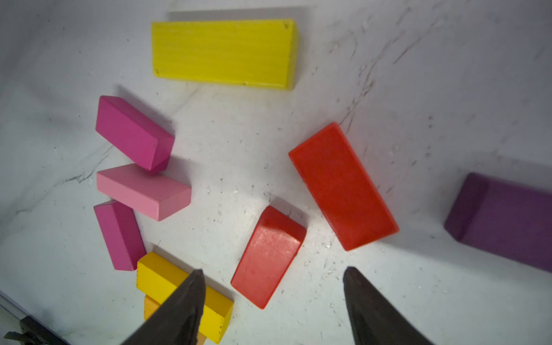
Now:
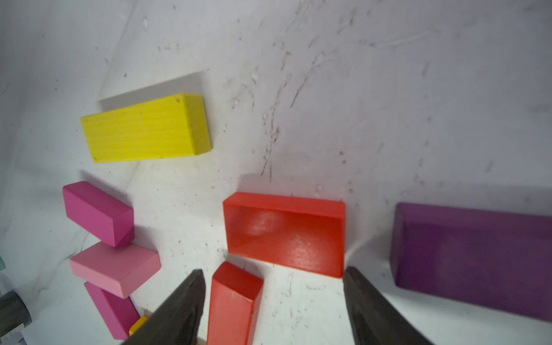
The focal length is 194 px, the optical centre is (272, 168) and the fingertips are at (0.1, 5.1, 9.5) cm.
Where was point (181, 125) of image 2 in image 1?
[281, 52]
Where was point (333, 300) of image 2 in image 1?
[373, 256]
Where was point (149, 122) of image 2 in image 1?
[242, 43]
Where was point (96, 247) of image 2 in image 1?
[125, 168]
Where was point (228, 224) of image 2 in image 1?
[295, 167]
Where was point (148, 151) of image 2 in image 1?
[229, 73]
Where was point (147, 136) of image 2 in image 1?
[234, 57]
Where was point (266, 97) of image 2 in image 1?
[370, 47]
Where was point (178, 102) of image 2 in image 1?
[286, 28]
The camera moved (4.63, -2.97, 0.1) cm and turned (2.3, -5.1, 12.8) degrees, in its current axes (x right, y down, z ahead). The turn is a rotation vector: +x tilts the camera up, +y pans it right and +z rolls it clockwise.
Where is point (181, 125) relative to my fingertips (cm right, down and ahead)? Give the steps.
Match in image 1: (281, 52)
Lens distortion: small
Without the rotation = (281, 52) rotated by (-2.3, 5.1, -12.8) degrees = (273, 61)
Disparity in x = 273 − 181 = 92 px
Pixels from centre = 273 − 272 = 1 px
Depth = (focal length × move right − pixels from centre × move ahead) ÷ disparity = (194 × 4.63 − 1 × 0.1) ÷ 92 = (898.22 − 0.1) ÷ 92 = 898.12 ÷ 92 = 9.8 cm
Right of the camera ≈ -4.6 cm
Down from the camera ≈ -2.0 cm
Offset = (right, down, depth) − fingertips = (-4.6, -2.0, 9.8) − (0.1, 5.1, 9.5) = (-4.7, -7.1, 0.3) cm
Between the fingers? no
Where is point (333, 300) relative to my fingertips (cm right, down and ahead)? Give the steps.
Match in image 1: (373, 256)
Lens distortion: small
Without the rotation = (373, 256) rotated by (-2.3, 5.1, -12.8) degrees = (418, 242)
Disparity in x = 418 − 333 = 85 px
Pixels from centre = 418 − 272 = 146 px
Depth = (focal length × move right − pixels from centre × move ahead) ÷ disparity = (194 × 4.63 − 146 × 0.1) ÷ 85 = (898.22 − 14.6) ÷ 85 = 883.62 ÷ 85 = 10.4 cm
Right of the camera ≈ 3.3 cm
Down from the camera ≈ 6.6 cm
Offset = (right, down, depth) − fingertips = (3.3, 6.6, 10.4) − (0.1, 5.1, 9.5) = (3.2, 1.5, 0.9) cm
Between the fingers? maybe
